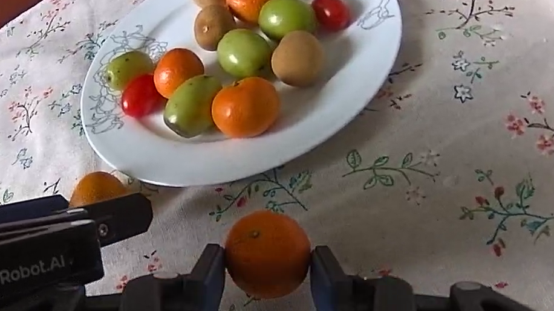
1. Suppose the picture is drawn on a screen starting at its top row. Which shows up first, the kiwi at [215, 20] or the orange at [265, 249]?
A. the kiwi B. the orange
A
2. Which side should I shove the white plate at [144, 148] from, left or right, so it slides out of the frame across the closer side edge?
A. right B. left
A
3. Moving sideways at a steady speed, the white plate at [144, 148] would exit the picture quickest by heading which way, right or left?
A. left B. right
A
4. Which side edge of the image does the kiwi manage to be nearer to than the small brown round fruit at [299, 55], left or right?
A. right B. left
B
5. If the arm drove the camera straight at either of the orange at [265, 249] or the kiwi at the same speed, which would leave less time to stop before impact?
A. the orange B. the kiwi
A
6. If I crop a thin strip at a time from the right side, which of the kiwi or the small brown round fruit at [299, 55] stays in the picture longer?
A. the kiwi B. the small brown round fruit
A
